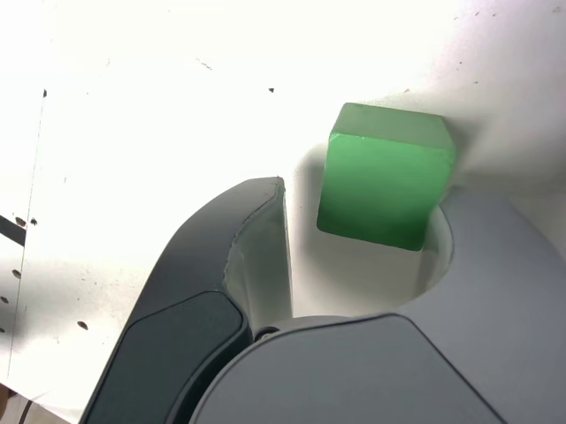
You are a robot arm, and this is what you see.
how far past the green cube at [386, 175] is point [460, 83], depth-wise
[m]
0.026 m
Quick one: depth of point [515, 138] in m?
0.134 m
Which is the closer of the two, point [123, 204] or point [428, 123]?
point [428, 123]
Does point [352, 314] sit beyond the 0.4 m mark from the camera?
no
